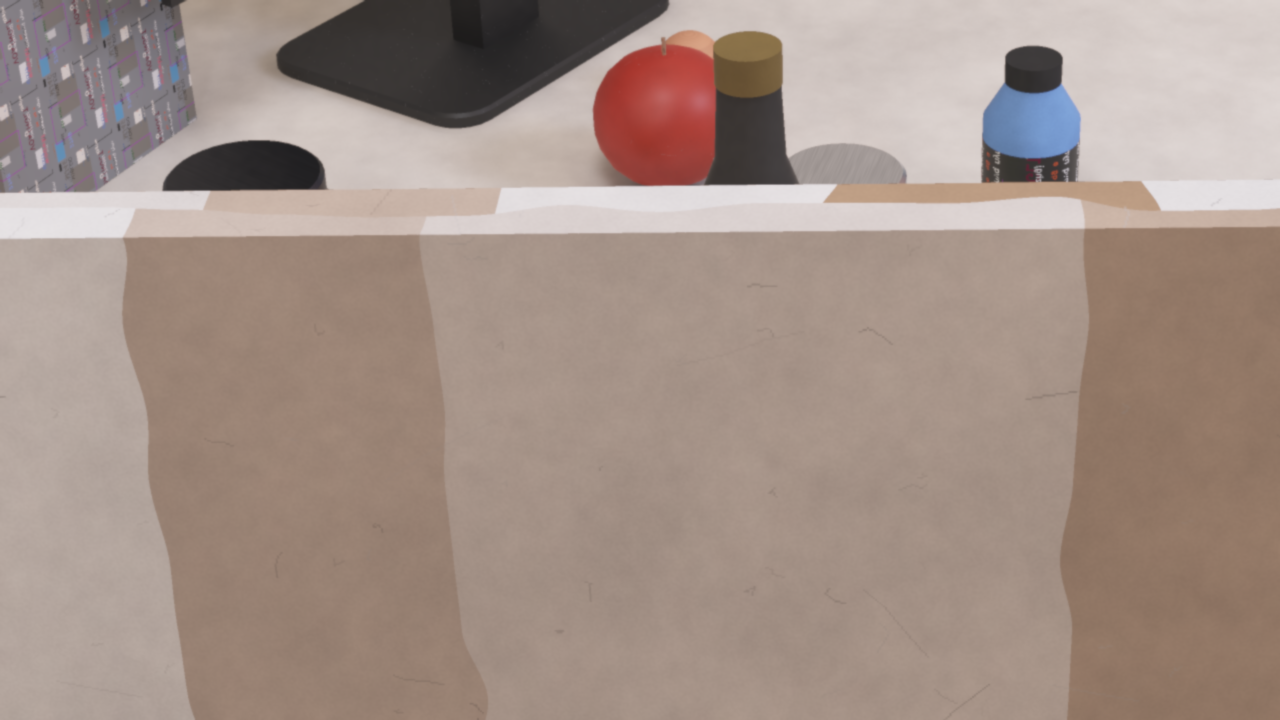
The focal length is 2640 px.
estimated depth of pixel (699, 176): 148.6 centimetres
depth to pixel (673, 628): 61.1 centimetres
pixel (1048, 362) distance to camera: 56.6 centimetres
greater camera distance (pixel (1029, 228), pixel (620, 17)): pixel (620, 17)
pixel (1089, 641) depth estimate: 60.6 centimetres
pixel (398, 364) depth from viewpoint: 57.6 centimetres
